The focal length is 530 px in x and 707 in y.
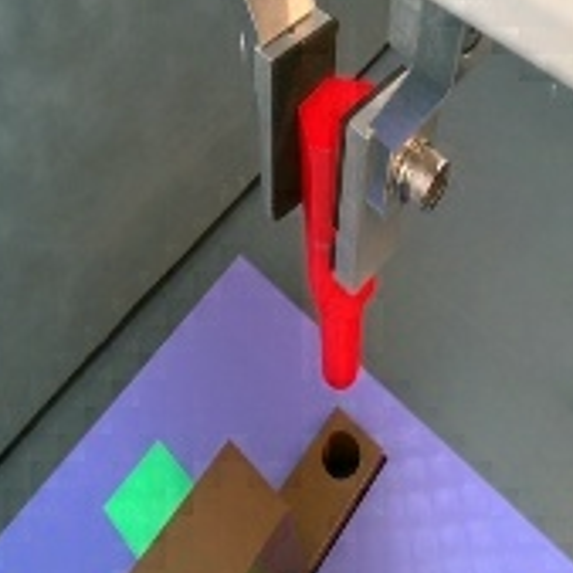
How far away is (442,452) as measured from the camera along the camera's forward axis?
0.264 m

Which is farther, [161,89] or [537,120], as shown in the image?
[537,120]

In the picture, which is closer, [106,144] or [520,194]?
[106,144]

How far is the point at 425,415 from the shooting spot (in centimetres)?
33.2

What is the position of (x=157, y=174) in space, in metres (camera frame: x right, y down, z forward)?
(-0.095, -0.061, 0.395)

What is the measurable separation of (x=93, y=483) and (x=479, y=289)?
26.7 cm

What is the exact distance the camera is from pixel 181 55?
0.403 meters

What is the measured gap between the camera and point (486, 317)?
1.183ft

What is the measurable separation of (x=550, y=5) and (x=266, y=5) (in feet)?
0.254

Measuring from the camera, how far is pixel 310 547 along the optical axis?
0.239 metres

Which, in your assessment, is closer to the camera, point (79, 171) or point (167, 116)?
point (79, 171)

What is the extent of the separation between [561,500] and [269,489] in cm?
20.8

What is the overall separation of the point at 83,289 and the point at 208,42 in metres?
0.169

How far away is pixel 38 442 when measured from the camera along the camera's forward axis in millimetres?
350

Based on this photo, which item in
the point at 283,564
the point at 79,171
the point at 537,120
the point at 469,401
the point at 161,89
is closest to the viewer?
the point at 283,564

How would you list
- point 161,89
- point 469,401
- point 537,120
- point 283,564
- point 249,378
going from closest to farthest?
1. point 283,564
2. point 249,378
3. point 469,401
4. point 161,89
5. point 537,120

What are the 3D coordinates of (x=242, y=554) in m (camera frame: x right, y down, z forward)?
(-0.015, 0.066, 0.171)

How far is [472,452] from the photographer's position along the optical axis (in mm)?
317

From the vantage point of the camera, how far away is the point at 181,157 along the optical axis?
40.4 cm

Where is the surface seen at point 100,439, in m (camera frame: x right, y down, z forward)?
(-0.102, 0.063, 0.286)

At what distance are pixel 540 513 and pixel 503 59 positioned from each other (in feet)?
1.032

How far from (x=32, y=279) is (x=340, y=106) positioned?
0.938ft

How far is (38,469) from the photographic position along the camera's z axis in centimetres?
34.1
